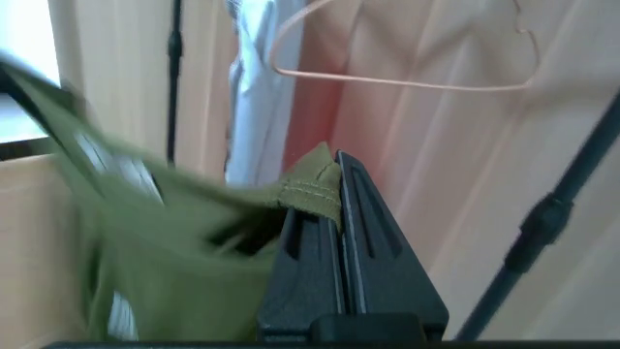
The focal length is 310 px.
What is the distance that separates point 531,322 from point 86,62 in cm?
131.2

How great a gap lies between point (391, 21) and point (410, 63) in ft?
0.23

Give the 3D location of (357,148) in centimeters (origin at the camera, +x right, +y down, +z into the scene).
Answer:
(9.7, -5.1, 61.2)

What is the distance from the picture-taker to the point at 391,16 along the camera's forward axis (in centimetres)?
48.5

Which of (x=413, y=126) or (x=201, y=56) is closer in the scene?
(x=413, y=126)

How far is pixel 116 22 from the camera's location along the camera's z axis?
2.698 ft

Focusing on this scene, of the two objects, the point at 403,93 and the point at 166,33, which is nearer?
the point at 403,93

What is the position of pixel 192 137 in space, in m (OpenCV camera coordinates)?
(-0.327, -0.107, 0.877)

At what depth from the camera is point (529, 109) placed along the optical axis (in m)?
0.43

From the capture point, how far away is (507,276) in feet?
1.12

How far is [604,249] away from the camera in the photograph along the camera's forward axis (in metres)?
0.44

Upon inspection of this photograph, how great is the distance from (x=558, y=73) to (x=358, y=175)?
44.7 cm

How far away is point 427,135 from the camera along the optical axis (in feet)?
1.71

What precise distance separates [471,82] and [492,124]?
0.07 metres

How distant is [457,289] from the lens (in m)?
0.58

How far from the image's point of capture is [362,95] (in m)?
0.56

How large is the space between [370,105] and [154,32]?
0.58 metres

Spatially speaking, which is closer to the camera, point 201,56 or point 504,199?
point 504,199

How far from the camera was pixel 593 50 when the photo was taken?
38.1cm

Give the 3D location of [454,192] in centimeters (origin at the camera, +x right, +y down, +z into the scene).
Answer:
(24.8, 2.9, 52.7)

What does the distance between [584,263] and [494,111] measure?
0.27 metres
